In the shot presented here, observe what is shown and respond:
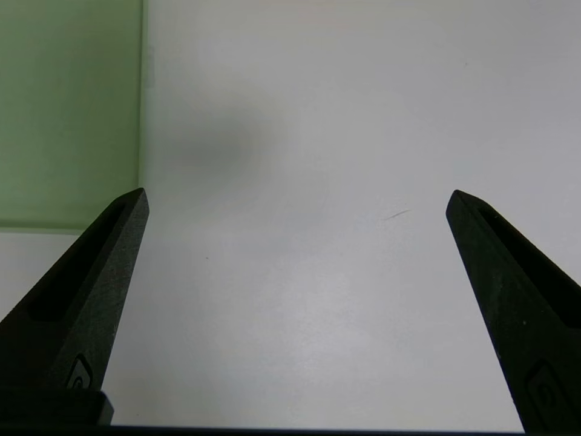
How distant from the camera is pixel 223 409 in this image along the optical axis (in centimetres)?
30.5

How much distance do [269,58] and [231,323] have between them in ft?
0.678

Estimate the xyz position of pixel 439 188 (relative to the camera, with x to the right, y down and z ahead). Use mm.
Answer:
(119, -24, 326)

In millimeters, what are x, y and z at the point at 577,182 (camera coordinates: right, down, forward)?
(240, -30, 345)

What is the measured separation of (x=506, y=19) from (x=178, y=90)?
0.889 feet

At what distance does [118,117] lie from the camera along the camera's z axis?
0.285 meters

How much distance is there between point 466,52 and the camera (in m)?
0.326

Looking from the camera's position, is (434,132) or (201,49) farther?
(434,132)

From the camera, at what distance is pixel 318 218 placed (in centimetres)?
31.1

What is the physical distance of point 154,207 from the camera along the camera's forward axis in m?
0.291

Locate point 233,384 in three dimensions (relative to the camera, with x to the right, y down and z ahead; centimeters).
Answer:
(-4.6, 13.1, 30.6)

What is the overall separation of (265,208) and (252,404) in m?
0.157

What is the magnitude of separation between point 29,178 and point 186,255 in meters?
0.128

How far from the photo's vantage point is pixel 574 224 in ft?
1.134

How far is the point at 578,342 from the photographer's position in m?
0.071

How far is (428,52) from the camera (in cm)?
32.1

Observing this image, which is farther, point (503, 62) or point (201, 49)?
point (503, 62)

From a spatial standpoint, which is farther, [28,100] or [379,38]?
[379,38]

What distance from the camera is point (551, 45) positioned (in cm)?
33.8

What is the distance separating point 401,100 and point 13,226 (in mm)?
313

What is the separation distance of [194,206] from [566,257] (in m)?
0.312
